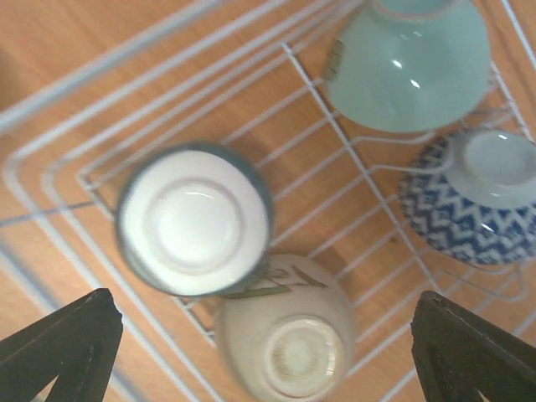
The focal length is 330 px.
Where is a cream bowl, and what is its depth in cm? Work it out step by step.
Pixel: (289, 335)
Edges: (239, 380), (340, 289)
Apparent span = sqrt((340 - 239)^2 + (380 - 289)^2) = 136 px
Real span ≈ 9.6 cm
Depth = focal length * real span / apparent span = 330 * 9.6 / 136 = 23.3 cm
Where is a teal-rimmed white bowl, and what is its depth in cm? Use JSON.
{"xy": [194, 219], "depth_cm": 20.0}
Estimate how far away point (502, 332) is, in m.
0.068
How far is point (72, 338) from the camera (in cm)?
7.0
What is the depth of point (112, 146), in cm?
25.2
